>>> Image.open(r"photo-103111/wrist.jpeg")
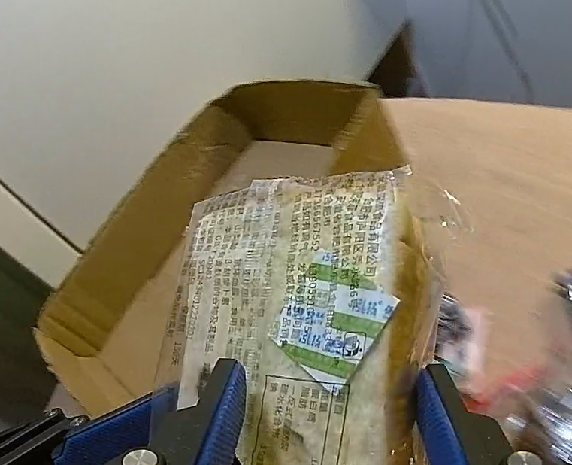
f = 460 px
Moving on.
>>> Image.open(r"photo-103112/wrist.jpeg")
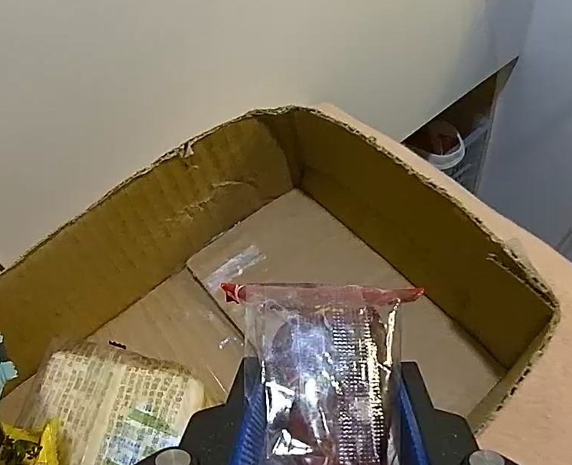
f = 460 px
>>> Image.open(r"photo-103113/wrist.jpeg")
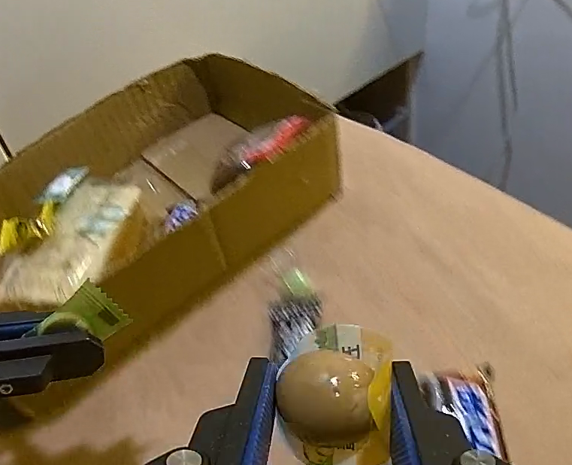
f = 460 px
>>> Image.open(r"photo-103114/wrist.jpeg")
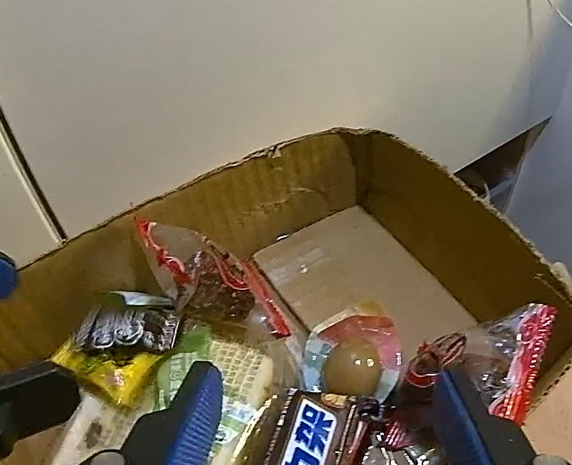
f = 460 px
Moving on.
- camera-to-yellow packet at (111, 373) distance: 17 cm
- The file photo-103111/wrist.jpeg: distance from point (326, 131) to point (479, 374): 22 cm
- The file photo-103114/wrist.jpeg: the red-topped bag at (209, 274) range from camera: 20 cm
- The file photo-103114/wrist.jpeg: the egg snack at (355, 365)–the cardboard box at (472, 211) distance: 9 cm
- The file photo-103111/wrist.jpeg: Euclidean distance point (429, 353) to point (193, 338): 7 cm
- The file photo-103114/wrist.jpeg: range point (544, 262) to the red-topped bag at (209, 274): 14 cm
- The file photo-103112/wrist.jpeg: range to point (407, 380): 10 cm
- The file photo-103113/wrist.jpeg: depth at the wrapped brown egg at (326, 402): 11 cm
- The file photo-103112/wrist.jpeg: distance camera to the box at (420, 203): 19 cm
